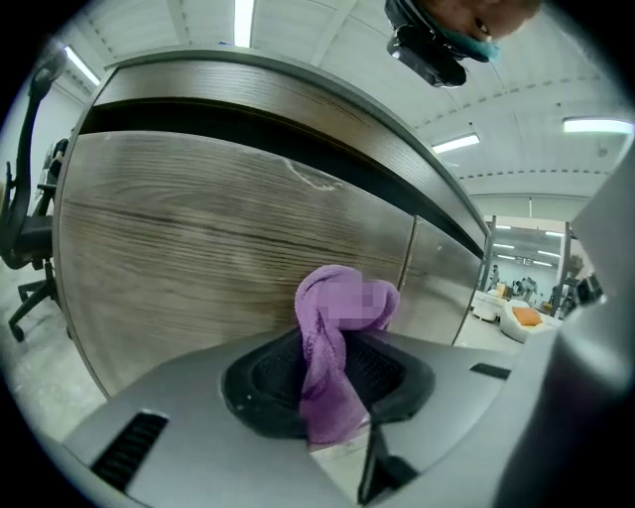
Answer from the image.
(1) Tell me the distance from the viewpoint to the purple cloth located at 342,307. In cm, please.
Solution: 8.7
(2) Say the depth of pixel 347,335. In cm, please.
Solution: 8.4
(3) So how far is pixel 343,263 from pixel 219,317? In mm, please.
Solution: 108
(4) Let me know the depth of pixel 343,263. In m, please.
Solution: 0.127
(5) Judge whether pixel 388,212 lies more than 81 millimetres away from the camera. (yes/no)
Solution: yes
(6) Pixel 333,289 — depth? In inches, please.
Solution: 3.7
